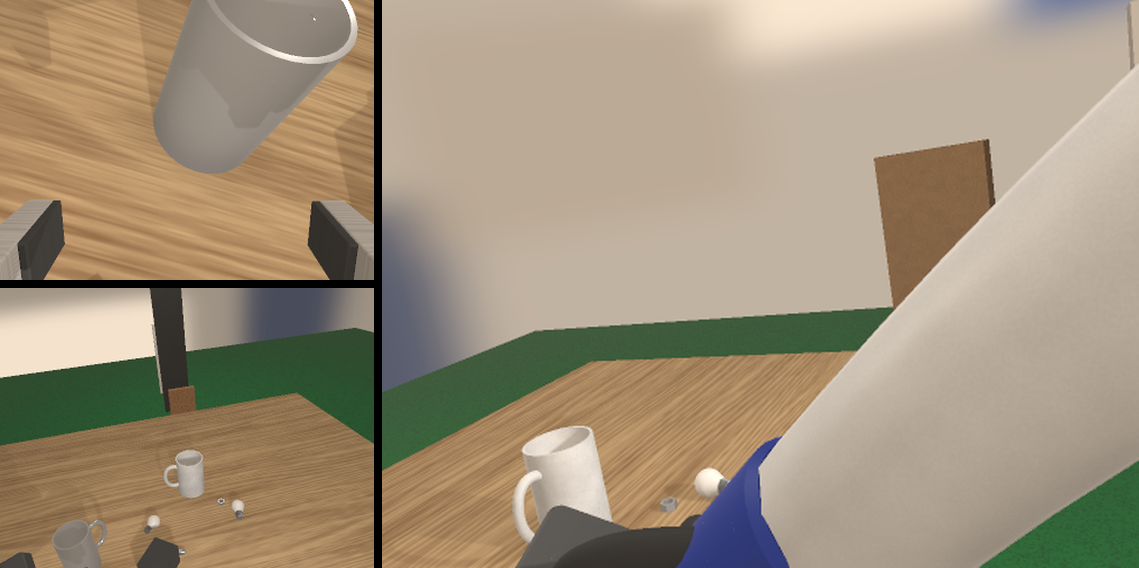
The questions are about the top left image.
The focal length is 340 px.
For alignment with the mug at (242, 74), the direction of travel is right.
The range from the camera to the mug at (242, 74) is 13.3 centimeters.
